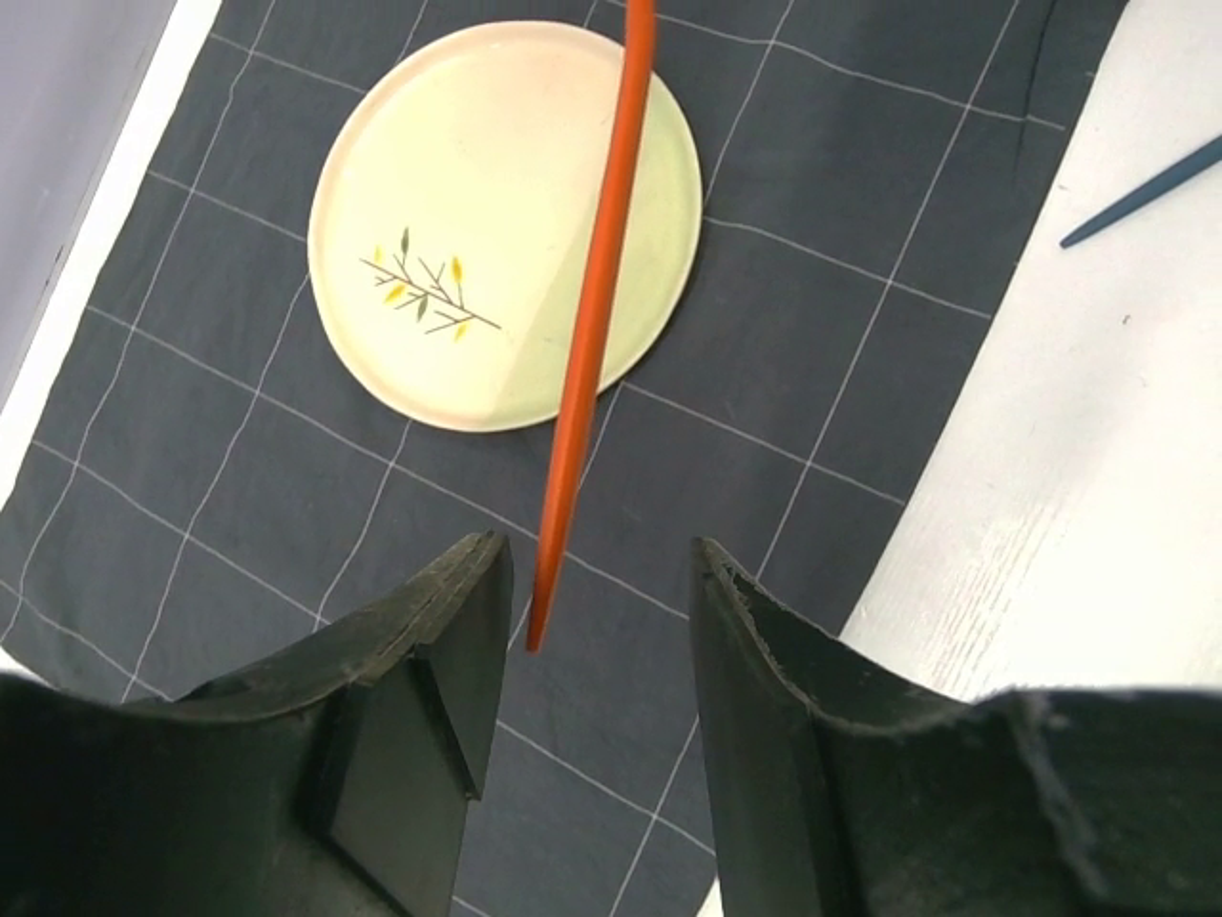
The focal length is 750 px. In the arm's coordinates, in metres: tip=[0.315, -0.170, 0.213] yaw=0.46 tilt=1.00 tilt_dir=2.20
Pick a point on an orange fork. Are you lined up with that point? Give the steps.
Orange fork: at (583, 354)
Where the gripper would land, going straight down: (726, 538)
Error right in the picture ≈ 0.001 m
Error up in the picture ≈ 0.036 m
Picture right, in the arm's axes = (cos(yaw), sin(yaw)) = (cos(0.46), sin(0.46)) = (0.896, 0.444)
Picture up, in the arm's axes = (-sin(yaw), cos(yaw)) = (-0.444, 0.896)
Move = error right × picture right + error up × picture up = 0.001 × (0.896, 0.444) + 0.036 × (-0.444, 0.896) = (-0.015, 0.033) m
New position = tip + move = (0.315, -0.170) + (-0.015, 0.033) = (0.300, -0.137) m
Distance to move = √((-0.015)² + 0.033²) = 0.036 m
Lined up (within 0.02 m)? 0.036 ≥ 0.02, so no
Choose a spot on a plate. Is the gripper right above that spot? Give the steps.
Plate: at (451, 218)
Where the gripper would land, going straight down: (726, 538)
Error right in the picture ≈ -0.138 m
Error up in the picture ≈ 0.162 m
Picture right, in the arm's axes = (cos(yaw), sin(yaw)) = (cos(0.46), sin(0.46)) = (0.896, 0.444)
Picture up, in the arm's axes = (-sin(yaw), cos(yaw)) = (-0.444, 0.896)
Move = error right × picture right + error up × picture up = -0.138 × (0.896, 0.444) + 0.162 × (-0.444, 0.896) = (-0.196, 0.084) m
New position = tip + move = (0.315, -0.170) + (-0.196, 0.084) = (0.119, -0.086) m
Distance to move = √((-0.196)² + 0.084²) = 0.213 m
Lined up (within 0.02 m)? 0.213 ≥ 0.02, so no
